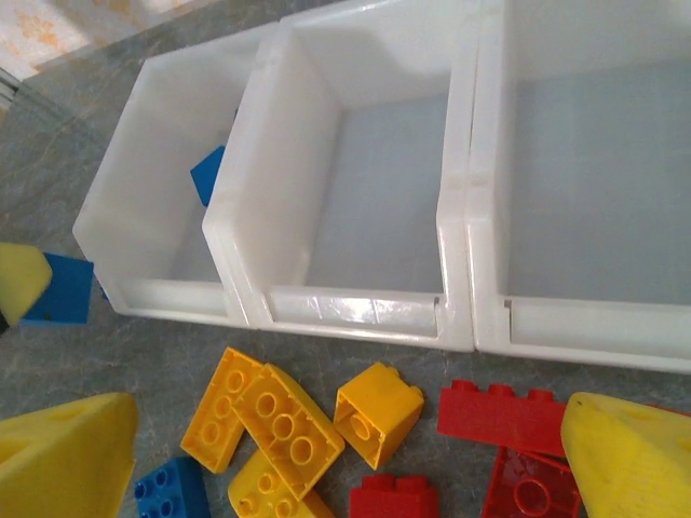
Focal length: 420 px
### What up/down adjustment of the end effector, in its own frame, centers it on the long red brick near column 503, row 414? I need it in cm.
6.1 cm down

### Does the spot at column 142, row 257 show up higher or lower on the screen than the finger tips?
Higher

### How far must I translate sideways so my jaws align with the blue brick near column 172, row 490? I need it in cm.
9.9 cm left

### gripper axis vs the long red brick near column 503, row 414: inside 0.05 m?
Nope

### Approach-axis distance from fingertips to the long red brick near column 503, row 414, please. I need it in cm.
Approx. 5.7 cm

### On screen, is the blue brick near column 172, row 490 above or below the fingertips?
Below

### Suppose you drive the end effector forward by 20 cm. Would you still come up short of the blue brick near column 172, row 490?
Nope

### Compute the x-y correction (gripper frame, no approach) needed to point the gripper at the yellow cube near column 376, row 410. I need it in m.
0.012 m right and 0.078 m down

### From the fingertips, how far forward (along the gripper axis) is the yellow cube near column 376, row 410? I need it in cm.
Approx. 7.5 cm

